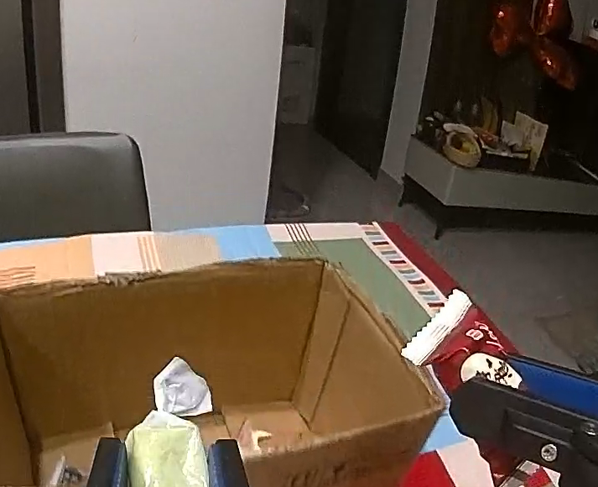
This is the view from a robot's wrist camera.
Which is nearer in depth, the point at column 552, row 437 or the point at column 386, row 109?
point at column 552, row 437
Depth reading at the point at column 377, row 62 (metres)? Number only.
2.98
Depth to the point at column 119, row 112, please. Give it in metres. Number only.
1.31
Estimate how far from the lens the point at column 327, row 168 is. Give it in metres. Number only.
3.09
